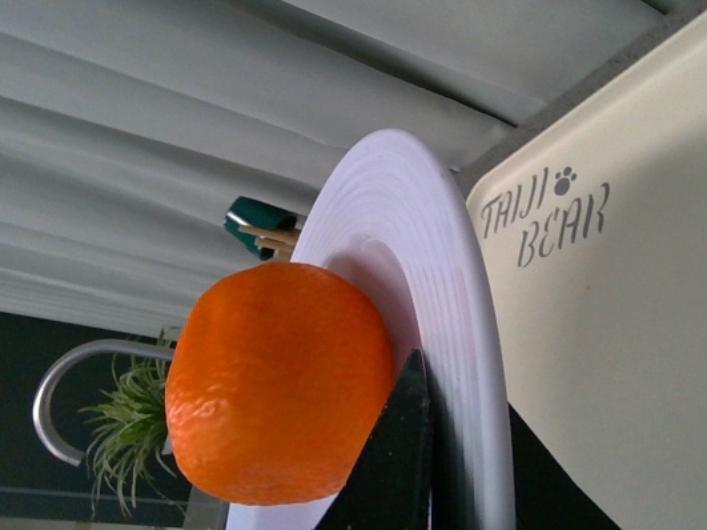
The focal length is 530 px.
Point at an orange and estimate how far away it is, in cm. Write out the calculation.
Location: (280, 380)
Endpoints: (218, 495), (330, 271)
Span in pixels = √((330 − 218)² + (495 − 271)²) = 250 px
Real span ≈ 6.1 cm
Depth = focal length × real span ÷ span in pixels = 530 × 6.1 ÷ 250 = 12.9 cm
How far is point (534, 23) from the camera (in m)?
0.300
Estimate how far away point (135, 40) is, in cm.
33.9
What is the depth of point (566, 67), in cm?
33.1
